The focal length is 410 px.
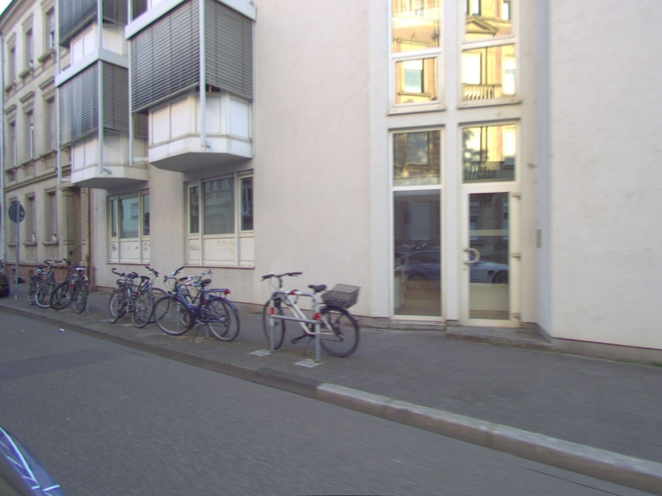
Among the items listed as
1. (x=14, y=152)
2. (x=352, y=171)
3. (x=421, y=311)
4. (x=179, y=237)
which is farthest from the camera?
(x=14, y=152)

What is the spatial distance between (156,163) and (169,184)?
1.70m

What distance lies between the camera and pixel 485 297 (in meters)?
7.82

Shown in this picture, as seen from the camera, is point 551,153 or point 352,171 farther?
point 352,171

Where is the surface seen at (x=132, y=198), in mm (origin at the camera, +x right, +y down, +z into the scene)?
(-6055, -1469, 12827)

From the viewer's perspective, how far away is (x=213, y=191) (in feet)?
33.6

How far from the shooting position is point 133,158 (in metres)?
9.90

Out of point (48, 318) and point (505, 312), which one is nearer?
point (505, 312)

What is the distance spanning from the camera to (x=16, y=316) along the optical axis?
34.8ft

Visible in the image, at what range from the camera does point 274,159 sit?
8.62 meters

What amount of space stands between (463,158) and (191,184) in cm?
700

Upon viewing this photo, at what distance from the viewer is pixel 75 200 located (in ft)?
52.1

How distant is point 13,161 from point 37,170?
4153 millimetres

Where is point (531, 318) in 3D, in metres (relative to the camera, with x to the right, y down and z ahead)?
(3.12, 1.07, 6.31)

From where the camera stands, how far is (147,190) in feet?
39.6

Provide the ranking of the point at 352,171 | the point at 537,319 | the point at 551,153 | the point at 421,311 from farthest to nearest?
the point at 421,311 > the point at 352,171 > the point at 537,319 > the point at 551,153

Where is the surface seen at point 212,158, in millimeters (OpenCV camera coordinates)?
(-2578, -1906, 9140)

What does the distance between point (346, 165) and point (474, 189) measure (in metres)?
2.24

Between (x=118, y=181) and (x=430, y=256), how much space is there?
915cm

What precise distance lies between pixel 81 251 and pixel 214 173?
7.82 meters

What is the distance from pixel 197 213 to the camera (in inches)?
473

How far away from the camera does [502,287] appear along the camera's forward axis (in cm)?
775
